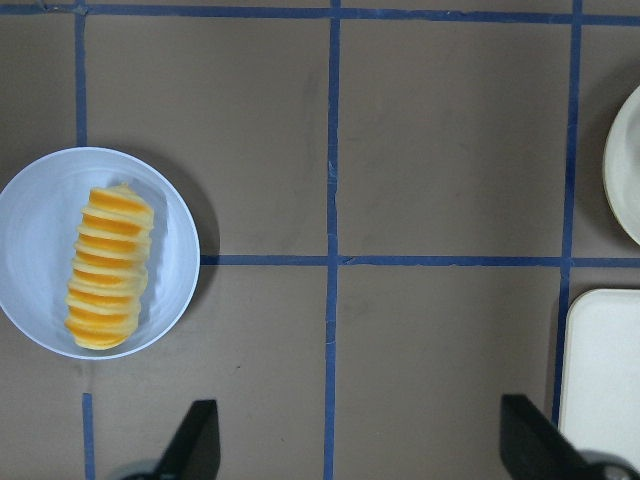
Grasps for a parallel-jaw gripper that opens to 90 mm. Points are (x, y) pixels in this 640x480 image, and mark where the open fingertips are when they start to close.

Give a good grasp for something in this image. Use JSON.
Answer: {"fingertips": [[69, 256], [156, 271]]}

